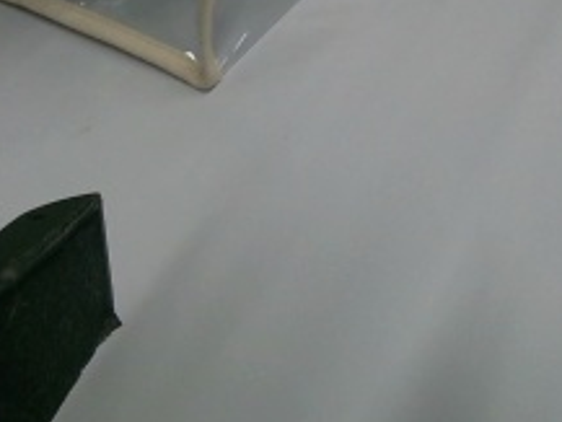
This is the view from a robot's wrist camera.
Which sits closer to the camera, pixel (86, 387) or pixel (306, 169), in this frame? Pixel (86, 387)
Pixel (519, 270) and pixel (369, 86): which of them is farther from the lens? Pixel (369, 86)
Give me the depth of pixel (97, 154). 22.7cm
Would you say pixel (488, 236) lies more than 50cm from where the camera is? Reply YES or NO. NO
Pixel (179, 143) from pixel (86, 387), distance? 9.7cm
Quick one: depth of pixel (179, 143)? 22.8cm
